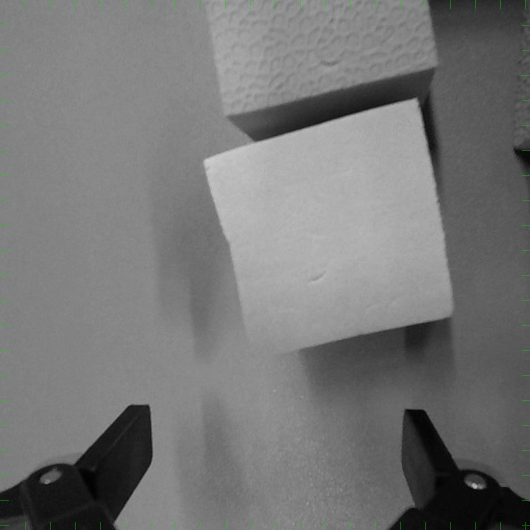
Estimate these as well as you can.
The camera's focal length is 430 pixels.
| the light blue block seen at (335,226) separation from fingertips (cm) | 9 |
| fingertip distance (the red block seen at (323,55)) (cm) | 13 |
